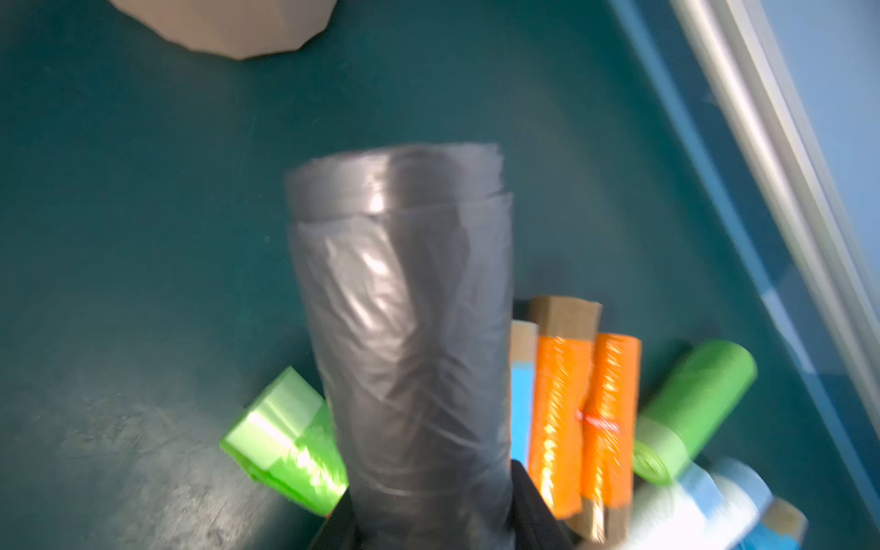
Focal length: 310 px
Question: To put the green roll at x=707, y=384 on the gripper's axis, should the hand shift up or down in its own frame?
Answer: Down

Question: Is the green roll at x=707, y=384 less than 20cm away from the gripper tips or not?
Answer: No

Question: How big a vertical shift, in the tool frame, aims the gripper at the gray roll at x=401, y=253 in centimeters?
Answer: 7.0cm up

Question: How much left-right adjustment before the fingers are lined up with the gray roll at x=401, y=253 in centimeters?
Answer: 0.6cm to the left

